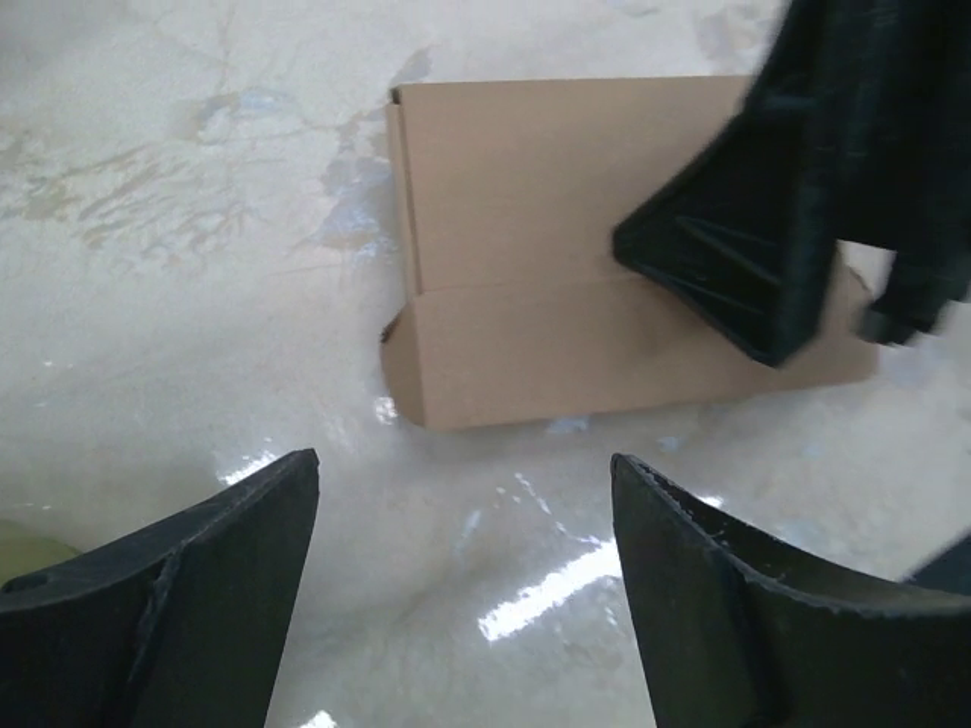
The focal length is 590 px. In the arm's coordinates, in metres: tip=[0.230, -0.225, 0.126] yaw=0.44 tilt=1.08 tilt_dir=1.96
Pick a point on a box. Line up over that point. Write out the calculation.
Box: pixel (521, 325)
Spot straight below the gripper: (447, 486)
Offset right in the image ~ 0.023 m
Offset up in the image ~ 0.054 m
Image right, in the arm's axes = (cos(yaw), sin(yaw)) = (cos(0.44), sin(0.44)) = (0.905, 0.426)
Image up, in the arm's axes = (-sin(yaw), cos(yaw)) = (-0.426, 0.905)
Move = offset right * image right + offset up * image up = 0.023 * (0.905, 0.426) + 0.054 * (-0.426, 0.905) = (-0.002, 0.059) m
Target = tip + move = (0.230, -0.225) + (-0.002, 0.059) = (0.228, -0.166) m
Distance to move = sqrt((-0.002)**2 + 0.059**2) = 0.059 m
Lined up to begin with (within 0.02 m)? 0.059 >= 0.02, so no
